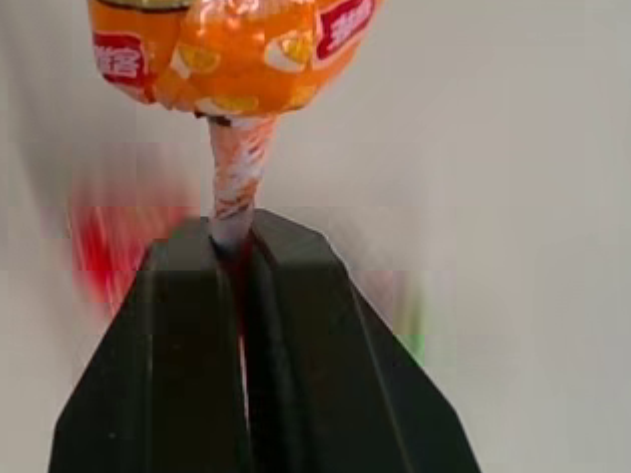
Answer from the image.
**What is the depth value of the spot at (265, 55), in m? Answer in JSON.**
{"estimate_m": 0.075}

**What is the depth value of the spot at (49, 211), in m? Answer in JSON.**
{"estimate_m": 0.157}

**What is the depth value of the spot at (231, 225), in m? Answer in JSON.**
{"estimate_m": 0.090}

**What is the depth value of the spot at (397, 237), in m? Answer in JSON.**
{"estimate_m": 0.177}

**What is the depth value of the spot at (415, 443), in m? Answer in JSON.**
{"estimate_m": 0.066}

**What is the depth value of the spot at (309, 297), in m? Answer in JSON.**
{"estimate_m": 0.077}

